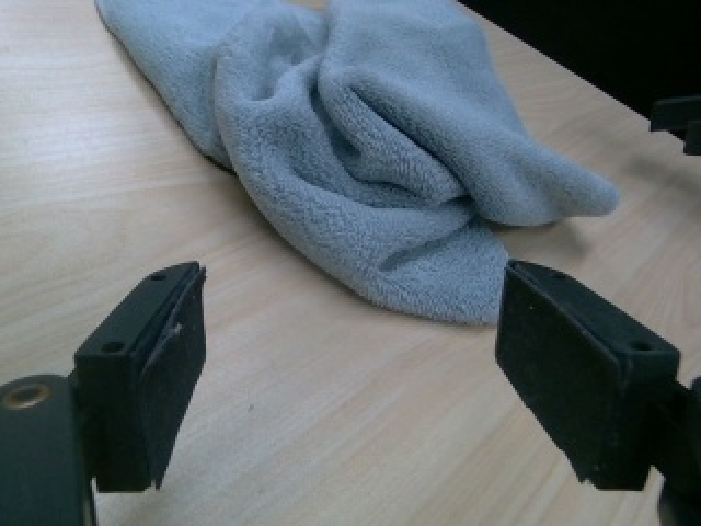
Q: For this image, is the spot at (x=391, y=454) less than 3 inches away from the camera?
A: No.
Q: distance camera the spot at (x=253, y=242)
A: Approx. 7.9 inches.
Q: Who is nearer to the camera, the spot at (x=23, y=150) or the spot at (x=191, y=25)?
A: The spot at (x=23, y=150).
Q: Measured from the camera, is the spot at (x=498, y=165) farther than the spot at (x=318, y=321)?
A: Yes.
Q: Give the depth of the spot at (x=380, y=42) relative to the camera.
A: Approx. 9.6 inches.
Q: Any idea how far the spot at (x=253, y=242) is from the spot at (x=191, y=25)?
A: Approx. 6.4 inches.
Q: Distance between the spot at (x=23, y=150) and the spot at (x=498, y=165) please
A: Approx. 8.2 inches.
